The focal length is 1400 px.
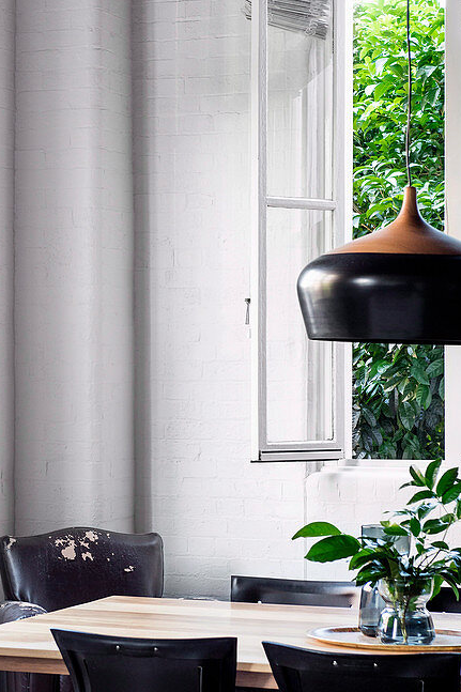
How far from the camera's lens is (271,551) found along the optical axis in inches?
233

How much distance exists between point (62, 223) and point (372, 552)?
8.99 ft

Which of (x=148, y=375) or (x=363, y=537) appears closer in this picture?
(x=363, y=537)

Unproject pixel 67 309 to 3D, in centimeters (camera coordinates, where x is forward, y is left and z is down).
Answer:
(593, 69, -15)

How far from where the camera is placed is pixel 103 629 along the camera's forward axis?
13.0 ft

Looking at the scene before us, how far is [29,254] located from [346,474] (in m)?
1.64

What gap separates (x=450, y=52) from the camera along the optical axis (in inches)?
226

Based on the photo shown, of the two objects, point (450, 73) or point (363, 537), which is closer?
point (363, 537)

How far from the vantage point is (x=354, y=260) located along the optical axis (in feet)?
9.83

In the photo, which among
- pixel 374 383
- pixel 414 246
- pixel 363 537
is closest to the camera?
pixel 414 246

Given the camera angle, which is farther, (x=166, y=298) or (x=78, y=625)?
(x=166, y=298)

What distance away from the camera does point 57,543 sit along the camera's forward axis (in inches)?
215

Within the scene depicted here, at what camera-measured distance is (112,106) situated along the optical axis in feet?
19.8

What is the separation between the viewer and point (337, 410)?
5.78m

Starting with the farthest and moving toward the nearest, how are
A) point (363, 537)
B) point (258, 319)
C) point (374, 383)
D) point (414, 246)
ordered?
1. point (374, 383)
2. point (258, 319)
3. point (363, 537)
4. point (414, 246)

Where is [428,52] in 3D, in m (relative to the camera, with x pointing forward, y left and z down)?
(7.79, -1.10, -1.62)

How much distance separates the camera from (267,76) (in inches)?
224

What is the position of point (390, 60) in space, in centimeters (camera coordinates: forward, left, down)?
(786, -90, -160)

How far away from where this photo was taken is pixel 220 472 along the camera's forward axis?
602 cm

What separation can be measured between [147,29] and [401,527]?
10.6ft

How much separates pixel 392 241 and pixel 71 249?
3123 mm

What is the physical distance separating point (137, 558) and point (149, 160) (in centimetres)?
178

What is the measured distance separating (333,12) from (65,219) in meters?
1.42
